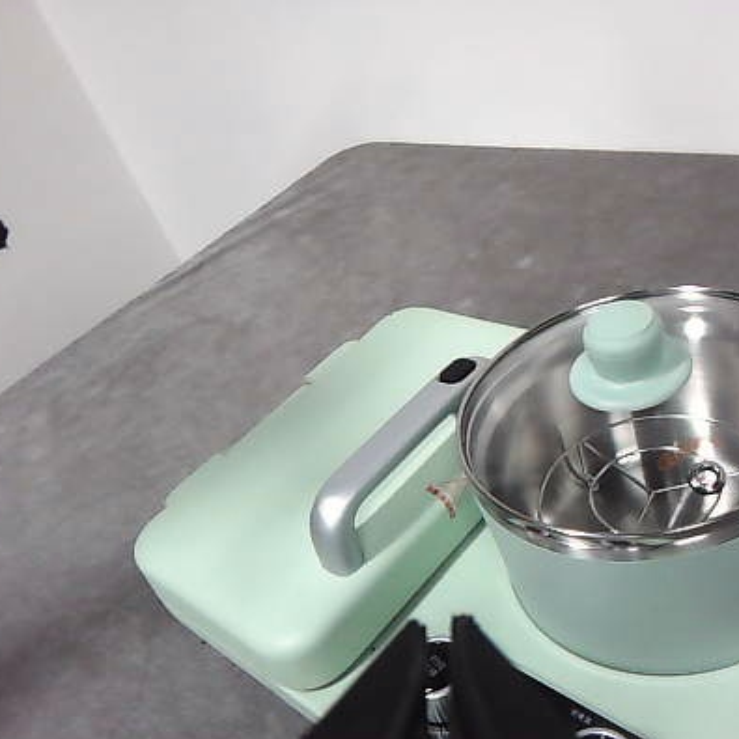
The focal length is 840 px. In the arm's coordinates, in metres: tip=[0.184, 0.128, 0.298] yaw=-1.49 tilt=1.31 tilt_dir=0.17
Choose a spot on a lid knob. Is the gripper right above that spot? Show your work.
Lid knob: at (633, 364)
Spot straight below the gripper: below the image
Gap right in the image ≈ 0.048 m
Gap up in the image ≈ 0.199 m
Image right, in the arm's axes = (cos(yaw), sin(yaw)) = (cos(-1.49), sin(-1.49)) = (0.081, -0.997)
Image up, in the arm's axes = (-sin(yaw), cos(yaw)) = (0.997, 0.081)
Move = gap right * image right + gap up * image up = 0.048 * (0.081, -0.997) + 0.199 * (0.997, 0.081) = (0.202, -0.032) m
Goal = tip + move = (0.184, 0.128) + (0.202, -0.032) = (0.386, 0.096) m
Length of the move = sqrt(0.202^2 + (-0.032)^2) = 0.205 m
Lined up (within 0.02 m)? 0.205 >= 0.02, so no
